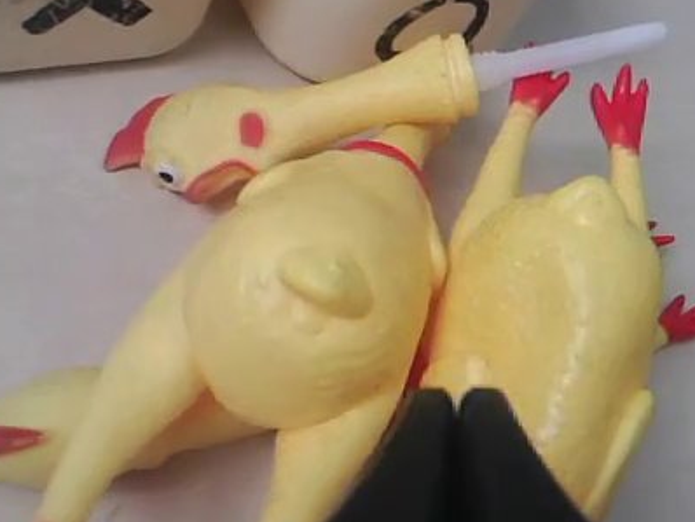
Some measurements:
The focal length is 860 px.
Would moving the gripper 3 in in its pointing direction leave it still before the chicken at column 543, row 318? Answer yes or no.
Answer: Yes
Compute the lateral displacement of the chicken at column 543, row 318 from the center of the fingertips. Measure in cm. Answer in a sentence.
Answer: The side-to-side move that centers the gripper on the chicken at column 543, row 318 is 3.0 cm to the right.
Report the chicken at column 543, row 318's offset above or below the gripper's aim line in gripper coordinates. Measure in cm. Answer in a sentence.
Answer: The up/down offset of the chicken at column 543, row 318 from the tool axis, in the gripper's frame, is 6.1 cm down.
